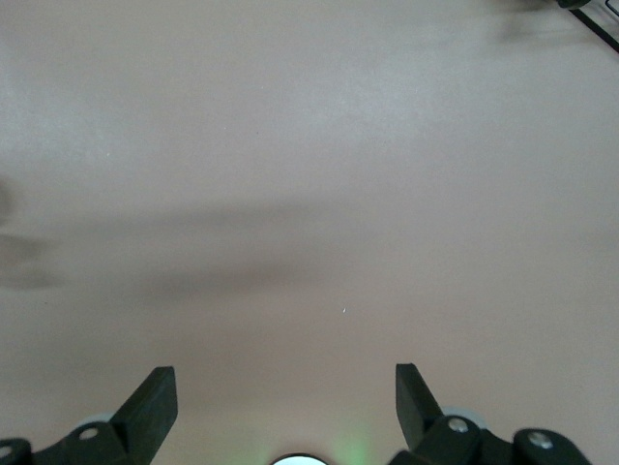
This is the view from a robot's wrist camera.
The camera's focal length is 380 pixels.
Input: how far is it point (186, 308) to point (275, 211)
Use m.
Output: 0.224 m.
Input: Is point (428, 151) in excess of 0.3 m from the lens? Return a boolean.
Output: True
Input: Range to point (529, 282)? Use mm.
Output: 603 mm.
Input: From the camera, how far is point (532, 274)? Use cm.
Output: 60.0 cm.
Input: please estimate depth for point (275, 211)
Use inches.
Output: 23.0 in.
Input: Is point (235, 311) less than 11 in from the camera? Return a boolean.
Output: False
